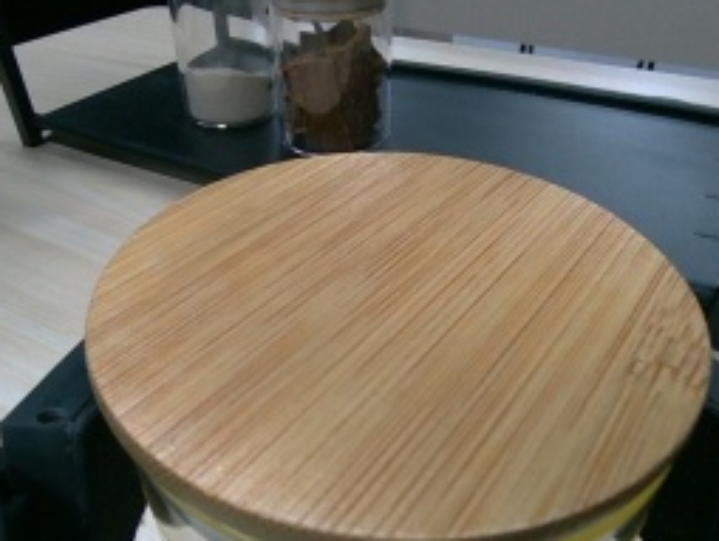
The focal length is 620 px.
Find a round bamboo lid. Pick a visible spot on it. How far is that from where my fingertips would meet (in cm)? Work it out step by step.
Where the fingertips would meet: pixel (367, 351), depth ≈ 11.2 cm
Round bamboo lid: pixel (400, 346), depth ≈ 5.6 cm
Forward = object depth - fingertip depth = 5.6 - 11.2 = -5.6 cm
Right of the fingertips ≈ -0.1 cm
Down from the fingertips ≈ -0.4 cm
Distance = √(forward² + right² + down²) = √((-5.6)² + (-0.1)² + (-0.4)²) = 5.6 cm
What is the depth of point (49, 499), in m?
0.07
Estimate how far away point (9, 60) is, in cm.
35.7
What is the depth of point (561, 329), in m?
0.06
